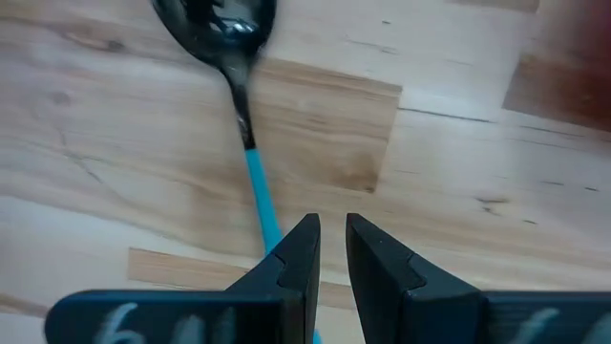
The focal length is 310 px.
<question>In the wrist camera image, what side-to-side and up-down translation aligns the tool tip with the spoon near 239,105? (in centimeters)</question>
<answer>3.6 cm to the left / 4.0 cm up</answer>
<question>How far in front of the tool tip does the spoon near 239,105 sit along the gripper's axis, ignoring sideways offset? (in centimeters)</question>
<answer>about 2.1 cm</answer>
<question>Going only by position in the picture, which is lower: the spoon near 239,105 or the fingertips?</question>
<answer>the fingertips</answer>
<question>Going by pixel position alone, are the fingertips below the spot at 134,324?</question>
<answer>no</answer>
